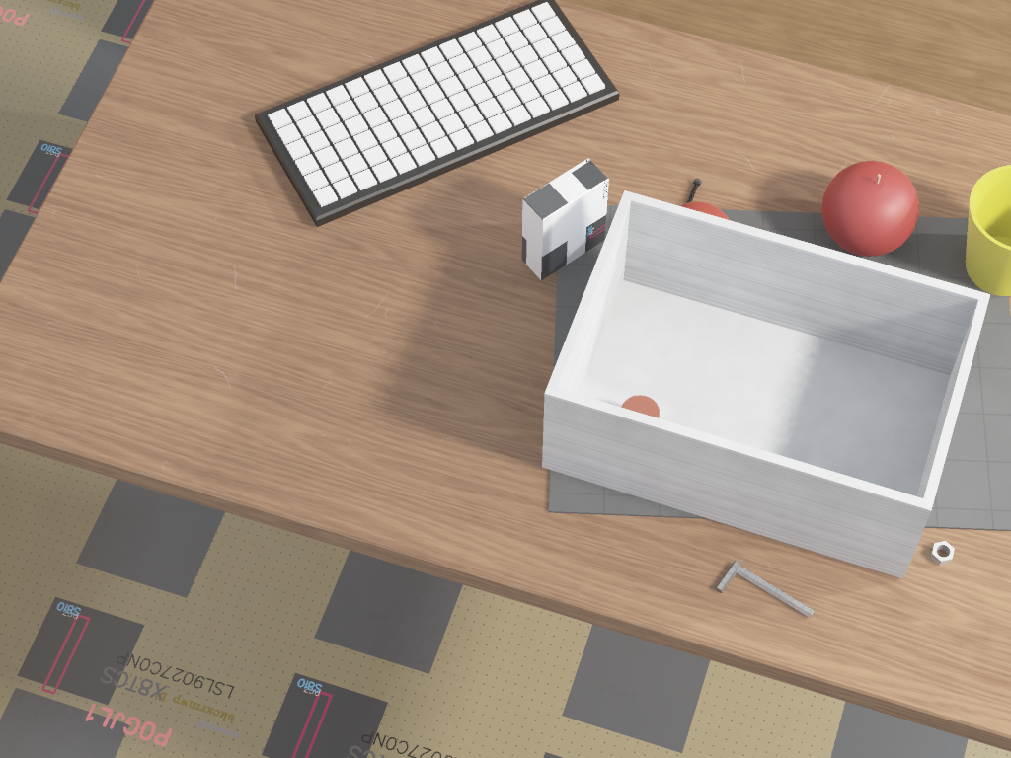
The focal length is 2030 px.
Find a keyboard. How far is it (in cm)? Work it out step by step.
Location: (434, 110)
Opposite edges: (284, 171), (585, 44)
Size in the image = √((585 - 284)² + (171 - 44)²) = 327 px
True size ≈ 30.2 cm
Distance from the camera = focal length × true size / size in the image = 2030 × 30.2 / 327 = 187.5 cm
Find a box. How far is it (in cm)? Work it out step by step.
Location: (564, 218)
Opposite edges: (522, 245), (607, 191)
Size in the image = √((607 - 522)² + (245 - 191)²) = 101 px
True size ≈ 8.5 cm
Distance from the camera = focal length × true size / size in the image = 2030 × 8.5 / 101 = 170.8 cm
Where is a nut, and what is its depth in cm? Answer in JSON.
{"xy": [942, 547], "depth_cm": 160.7}
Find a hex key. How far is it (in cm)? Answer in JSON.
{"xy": [761, 584], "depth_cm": 158.9}
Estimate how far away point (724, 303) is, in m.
1.710
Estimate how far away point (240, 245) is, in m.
1.757
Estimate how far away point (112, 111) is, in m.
1.831
